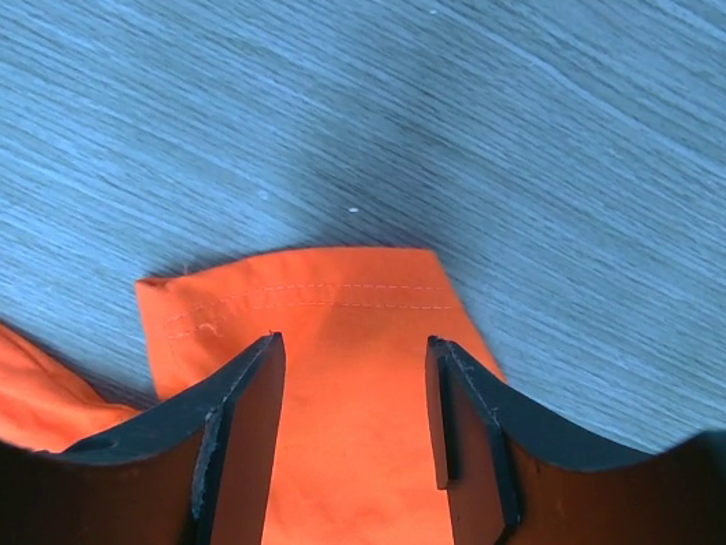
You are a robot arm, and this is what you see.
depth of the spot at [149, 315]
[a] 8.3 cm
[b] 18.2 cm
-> [b] 18.2 cm
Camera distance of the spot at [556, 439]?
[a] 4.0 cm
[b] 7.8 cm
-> [b] 7.8 cm
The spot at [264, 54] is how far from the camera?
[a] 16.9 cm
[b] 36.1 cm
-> [a] 16.9 cm
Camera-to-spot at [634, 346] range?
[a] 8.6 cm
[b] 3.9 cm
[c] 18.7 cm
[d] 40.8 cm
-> [c] 18.7 cm
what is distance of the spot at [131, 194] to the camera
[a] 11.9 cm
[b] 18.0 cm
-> [b] 18.0 cm
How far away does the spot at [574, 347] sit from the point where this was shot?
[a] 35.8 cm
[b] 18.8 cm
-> [b] 18.8 cm
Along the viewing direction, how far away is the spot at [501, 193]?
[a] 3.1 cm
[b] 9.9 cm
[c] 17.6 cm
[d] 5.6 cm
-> [c] 17.6 cm
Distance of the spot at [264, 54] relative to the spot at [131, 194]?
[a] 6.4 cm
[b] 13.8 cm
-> [a] 6.4 cm
